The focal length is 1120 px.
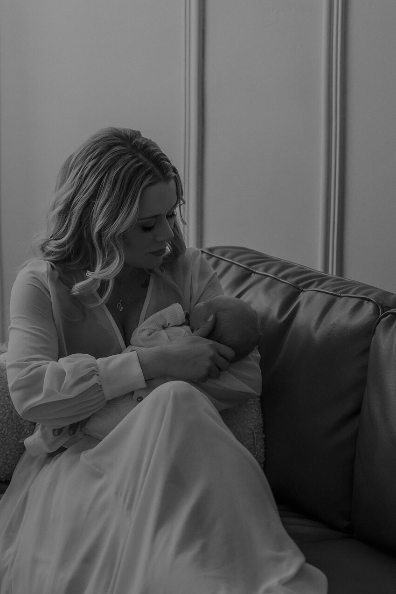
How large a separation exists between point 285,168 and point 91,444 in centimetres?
89

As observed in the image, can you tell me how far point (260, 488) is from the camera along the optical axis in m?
1.74

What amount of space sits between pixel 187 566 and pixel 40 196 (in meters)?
1.94

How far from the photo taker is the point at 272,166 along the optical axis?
264cm

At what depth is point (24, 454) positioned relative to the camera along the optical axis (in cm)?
219

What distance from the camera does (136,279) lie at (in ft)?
7.48

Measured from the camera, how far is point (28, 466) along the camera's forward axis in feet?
6.88

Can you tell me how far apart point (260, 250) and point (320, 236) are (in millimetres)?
224

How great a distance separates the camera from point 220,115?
2.76 meters

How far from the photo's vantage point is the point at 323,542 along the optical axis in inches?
79.1

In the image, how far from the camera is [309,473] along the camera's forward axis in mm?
2099

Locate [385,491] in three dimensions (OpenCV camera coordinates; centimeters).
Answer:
(33, 34, 195)

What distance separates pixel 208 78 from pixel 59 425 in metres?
1.09

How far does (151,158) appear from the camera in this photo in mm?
2169

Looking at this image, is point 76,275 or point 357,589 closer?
point 357,589

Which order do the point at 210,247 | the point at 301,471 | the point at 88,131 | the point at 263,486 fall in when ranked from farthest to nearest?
the point at 88,131 → the point at 210,247 → the point at 301,471 → the point at 263,486

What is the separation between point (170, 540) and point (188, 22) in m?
1.53

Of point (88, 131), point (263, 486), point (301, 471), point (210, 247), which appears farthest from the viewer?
point (88, 131)

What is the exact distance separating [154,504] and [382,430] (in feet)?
1.58

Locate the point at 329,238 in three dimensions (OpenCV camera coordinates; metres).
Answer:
(0.29, -0.13, 2.50)

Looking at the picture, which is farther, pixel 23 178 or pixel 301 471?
pixel 23 178

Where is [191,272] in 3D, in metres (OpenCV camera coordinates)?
(-0.01, -0.05, 2.31)
